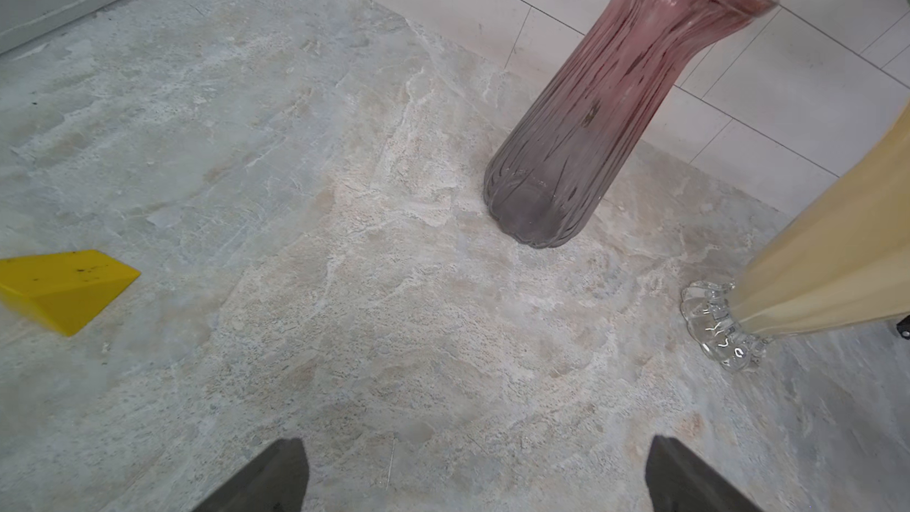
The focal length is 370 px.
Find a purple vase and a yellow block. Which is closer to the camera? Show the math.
Purple vase: at (605, 112), depth ≈ 25.7 cm
Yellow block: at (51, 288), depth ≈ 16.8 cm
Depths: 16.8 < 25.7
Closer to the camera: yellow block
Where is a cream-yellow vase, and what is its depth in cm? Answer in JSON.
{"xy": [891, 237], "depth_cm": 23.0}
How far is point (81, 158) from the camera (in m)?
0.23
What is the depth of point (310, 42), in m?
0.38
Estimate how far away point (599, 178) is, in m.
0.29
